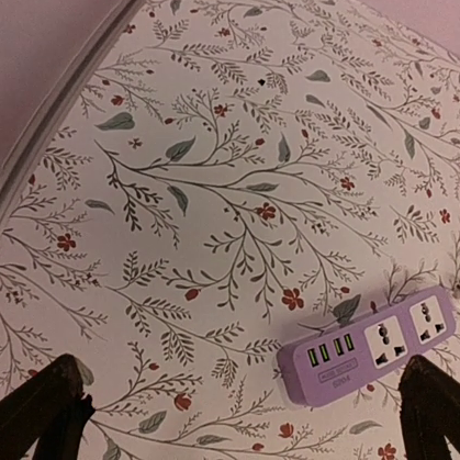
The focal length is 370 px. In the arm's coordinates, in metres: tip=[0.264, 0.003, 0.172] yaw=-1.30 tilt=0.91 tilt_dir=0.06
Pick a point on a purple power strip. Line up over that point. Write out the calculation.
Purple power strip: pixel (329, 366)
Where the gripper would land: (178, 368)
Gap right in the image ≈ 0.103 m
Gap up in the image ≈ 0.000 m
Image right, in the arm's axes = (cos(yaw), sin(yaw)) = (cos(-1.30), sin(-1.30)) = (0.267, -0.964)
Image up, in the arm's axes = (-sin(yaw), cos(yaw)) = (0.964, 0.267)
Move = gap right * image right + gap up * image up = 0.103 * (0.267, -0.964) + 0.000 * (0.964, 0.267) = (0.028, -0.099) m
Target = tip + move = (0.264, 0.003) + (0.028, -0.099) = (0.292, -0.096) m
Distance to move = sqrt(0.028^2 + (-0.099)^2) = 0.103 m
Lined up to begin with (within 0.02 m)? 0.103 >= 0.02, so no
